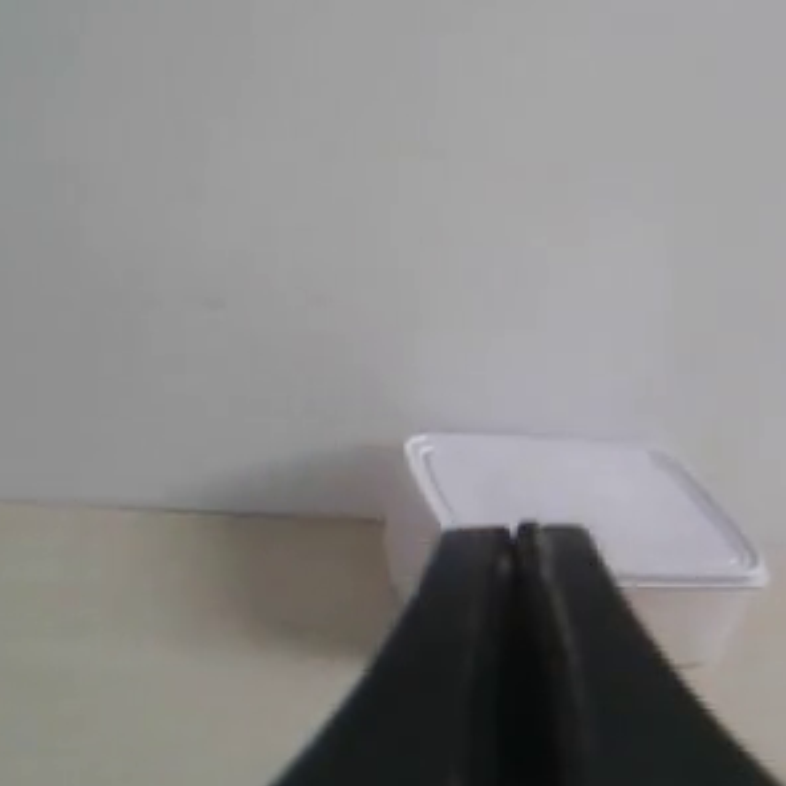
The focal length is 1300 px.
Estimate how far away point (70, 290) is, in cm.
62.1
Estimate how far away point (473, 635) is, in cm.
9.4
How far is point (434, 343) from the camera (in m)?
0.69
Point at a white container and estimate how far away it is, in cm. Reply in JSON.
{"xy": [691, 572], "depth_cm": 65.8}
